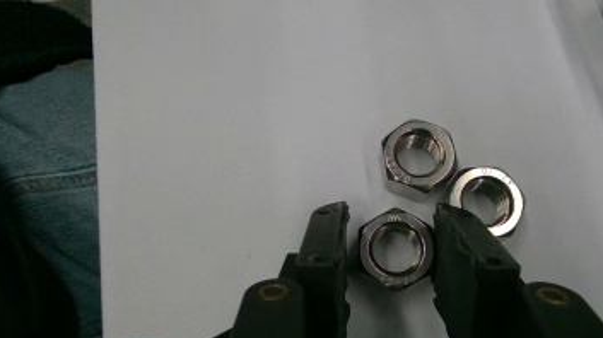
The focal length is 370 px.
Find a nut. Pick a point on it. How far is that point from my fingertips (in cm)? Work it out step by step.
Where the fingertips would meet: pixel (382, 226), depth ≈ 11.2 cm
Nut: pixel (417, 134), depth ≈ 11.3 cm
Ahead = object depth - fingertip depth = 11.3 - 11.2 = 0.1 cm
Right of the fingertips ≈ 1.1 cm
Down from the fingertips ≈ -2.8 cm
Total distance = √(ahead² + right² + down²) = √(0.1² + 1.1² + (-2.8)²) = 3.0 cm
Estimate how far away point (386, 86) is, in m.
0.128
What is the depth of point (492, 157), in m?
0.121
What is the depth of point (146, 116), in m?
0.128
